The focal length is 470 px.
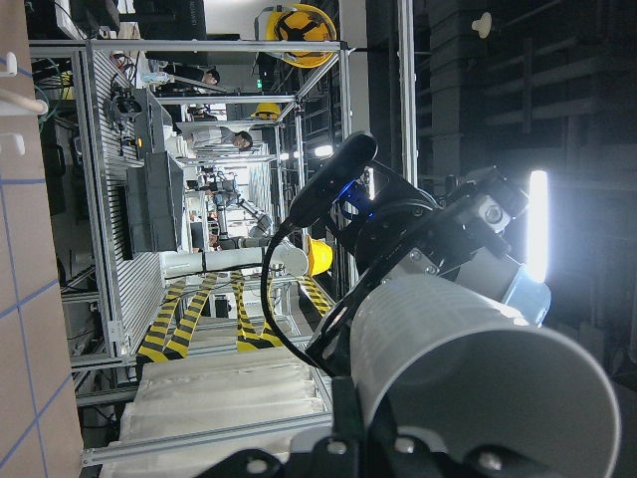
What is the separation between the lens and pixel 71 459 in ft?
3.679

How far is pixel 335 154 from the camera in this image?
0.345 metres

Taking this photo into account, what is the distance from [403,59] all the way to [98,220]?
1.190 meters

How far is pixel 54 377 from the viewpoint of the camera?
1048mm

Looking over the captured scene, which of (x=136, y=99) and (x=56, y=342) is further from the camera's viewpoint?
(x=136, y=99)

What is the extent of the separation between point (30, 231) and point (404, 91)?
1000 mm

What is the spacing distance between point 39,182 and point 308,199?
0.960 m

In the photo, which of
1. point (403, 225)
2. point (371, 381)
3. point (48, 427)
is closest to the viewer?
point (371, 381)

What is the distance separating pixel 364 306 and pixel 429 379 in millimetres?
57

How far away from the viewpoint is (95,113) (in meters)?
1.650

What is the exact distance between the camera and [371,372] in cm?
15.1

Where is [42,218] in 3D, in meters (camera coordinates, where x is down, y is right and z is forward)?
(-0.046, -0.650, 1.063)

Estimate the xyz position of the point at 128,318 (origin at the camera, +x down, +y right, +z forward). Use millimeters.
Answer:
(320, -794, 1871)

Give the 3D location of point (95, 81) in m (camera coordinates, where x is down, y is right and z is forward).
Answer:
(-0.557, -0.820, 1.647)

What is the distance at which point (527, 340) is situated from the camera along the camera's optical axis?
0.184 metres

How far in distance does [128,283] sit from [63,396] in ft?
2.854

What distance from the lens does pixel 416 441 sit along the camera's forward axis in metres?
0.122

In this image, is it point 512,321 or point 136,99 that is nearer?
point 512,321

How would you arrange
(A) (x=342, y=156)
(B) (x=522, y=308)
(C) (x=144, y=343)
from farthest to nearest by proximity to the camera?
(C) (x=144, y=343) → (B) (x=522, y=308) → (A) (x=342, y=156)

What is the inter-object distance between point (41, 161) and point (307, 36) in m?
1.160

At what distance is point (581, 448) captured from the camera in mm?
167

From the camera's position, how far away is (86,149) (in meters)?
1.653

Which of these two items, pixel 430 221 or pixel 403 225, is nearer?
pixel 430 221
